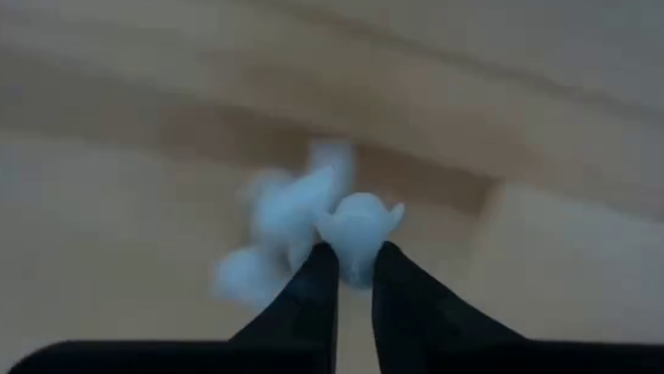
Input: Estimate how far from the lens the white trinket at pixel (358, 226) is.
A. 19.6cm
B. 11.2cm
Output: B
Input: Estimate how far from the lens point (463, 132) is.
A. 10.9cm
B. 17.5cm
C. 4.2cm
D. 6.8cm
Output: A
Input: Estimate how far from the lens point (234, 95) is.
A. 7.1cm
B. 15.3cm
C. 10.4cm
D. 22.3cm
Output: C
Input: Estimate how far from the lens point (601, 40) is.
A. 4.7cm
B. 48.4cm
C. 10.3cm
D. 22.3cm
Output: C
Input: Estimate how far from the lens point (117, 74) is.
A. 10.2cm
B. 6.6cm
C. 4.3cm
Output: A
